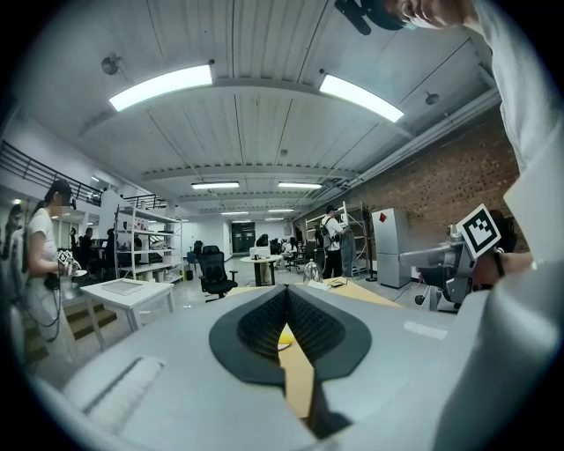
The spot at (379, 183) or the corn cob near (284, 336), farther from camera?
The spot at (379, 183).

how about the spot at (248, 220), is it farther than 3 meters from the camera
Yes.

